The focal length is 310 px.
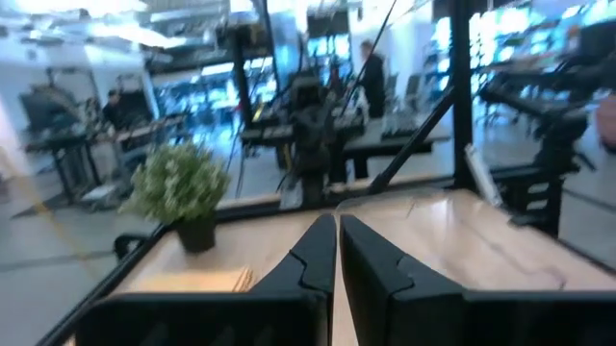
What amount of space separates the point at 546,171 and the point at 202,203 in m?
0.768

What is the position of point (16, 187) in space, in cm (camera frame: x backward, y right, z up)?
(-411.5, -391.7, -16.2)

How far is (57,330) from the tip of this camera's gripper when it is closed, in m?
0.504

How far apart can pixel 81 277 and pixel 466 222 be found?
2.553 meters

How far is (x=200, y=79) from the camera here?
4.233 metres

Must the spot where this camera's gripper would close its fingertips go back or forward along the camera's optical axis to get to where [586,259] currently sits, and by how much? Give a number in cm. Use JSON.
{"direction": "forward", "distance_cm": 31.9}

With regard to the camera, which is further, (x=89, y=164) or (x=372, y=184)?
(x=89, y=164)

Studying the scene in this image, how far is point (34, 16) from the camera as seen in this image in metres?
3.619

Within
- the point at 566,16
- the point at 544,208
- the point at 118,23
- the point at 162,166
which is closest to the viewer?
the point at 162,166

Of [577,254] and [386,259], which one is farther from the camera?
[577,254]

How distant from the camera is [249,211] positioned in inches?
29.05

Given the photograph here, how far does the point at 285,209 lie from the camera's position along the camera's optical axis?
2.386 feet

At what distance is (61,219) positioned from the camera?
3433mm

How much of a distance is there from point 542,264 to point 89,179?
4.495 metres

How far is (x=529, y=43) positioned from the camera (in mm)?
3742

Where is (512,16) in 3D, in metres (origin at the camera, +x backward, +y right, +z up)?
(-3.707, 2.432, 1.916)

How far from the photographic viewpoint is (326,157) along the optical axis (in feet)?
2.334

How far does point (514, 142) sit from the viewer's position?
10.935ft

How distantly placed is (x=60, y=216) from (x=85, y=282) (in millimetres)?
1967

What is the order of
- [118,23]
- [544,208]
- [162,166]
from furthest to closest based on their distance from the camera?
1. [118,23]
2. [544,208]
3. [162,166]

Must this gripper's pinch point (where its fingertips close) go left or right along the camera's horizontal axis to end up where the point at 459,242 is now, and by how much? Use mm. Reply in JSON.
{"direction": "right", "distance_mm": 238}

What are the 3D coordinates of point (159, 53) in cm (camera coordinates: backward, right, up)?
(-408.9, -199.8, 162.2)

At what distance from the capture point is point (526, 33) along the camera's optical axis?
146.20 inches

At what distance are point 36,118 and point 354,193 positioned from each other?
14.057 ft

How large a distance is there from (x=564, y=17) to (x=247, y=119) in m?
4.217

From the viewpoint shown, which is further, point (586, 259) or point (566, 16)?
point (566, 16)

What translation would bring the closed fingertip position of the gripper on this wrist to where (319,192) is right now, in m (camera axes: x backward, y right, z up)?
(-0.629, 0.010, -0.021)
